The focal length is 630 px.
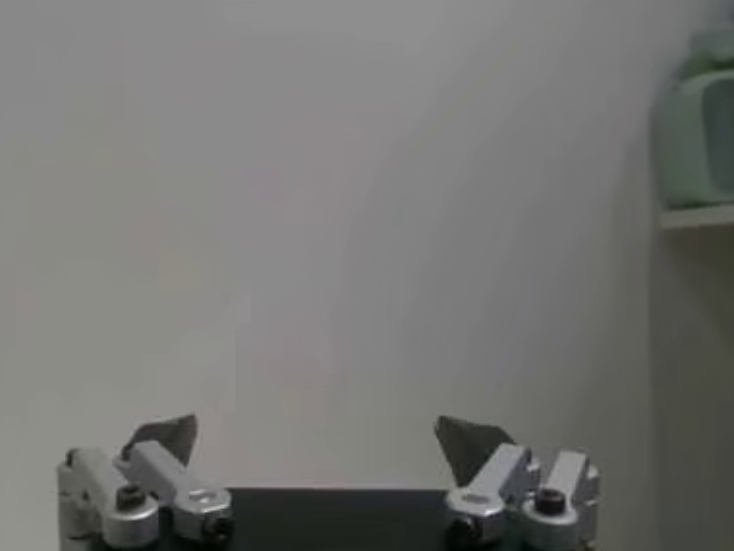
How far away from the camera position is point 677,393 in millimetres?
710

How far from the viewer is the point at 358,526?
0.483 ft

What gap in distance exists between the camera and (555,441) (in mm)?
671

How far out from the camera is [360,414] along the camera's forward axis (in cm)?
60.9

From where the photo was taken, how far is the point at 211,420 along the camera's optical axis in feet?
1.860

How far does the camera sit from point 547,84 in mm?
662

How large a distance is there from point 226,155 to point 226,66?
8.1 cm

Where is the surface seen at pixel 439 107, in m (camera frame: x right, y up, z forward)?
(0.068, 0.163, 0.630)

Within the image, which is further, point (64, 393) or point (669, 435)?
point (669, 435)

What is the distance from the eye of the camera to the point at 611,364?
0.688 meters

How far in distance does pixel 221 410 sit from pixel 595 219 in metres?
0.423

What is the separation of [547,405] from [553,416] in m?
0.014

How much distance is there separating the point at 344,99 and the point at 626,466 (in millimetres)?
477

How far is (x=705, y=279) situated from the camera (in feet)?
2.352

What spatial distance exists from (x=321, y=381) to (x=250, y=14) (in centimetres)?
34.7

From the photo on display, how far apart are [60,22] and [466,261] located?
435mm

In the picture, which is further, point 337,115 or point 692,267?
point 692,267

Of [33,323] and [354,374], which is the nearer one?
[33,323]

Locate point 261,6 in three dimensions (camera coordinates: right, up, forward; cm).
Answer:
(-9.8, 24.8, 57.6)

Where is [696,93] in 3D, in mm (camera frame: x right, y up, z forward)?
(315, 175, 652)

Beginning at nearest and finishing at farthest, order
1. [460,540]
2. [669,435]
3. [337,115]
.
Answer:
[460,540] < [337,115] < [669,435]

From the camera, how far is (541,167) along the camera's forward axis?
662 millimetres

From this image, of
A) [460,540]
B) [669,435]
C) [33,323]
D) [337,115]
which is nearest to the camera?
[460,540]
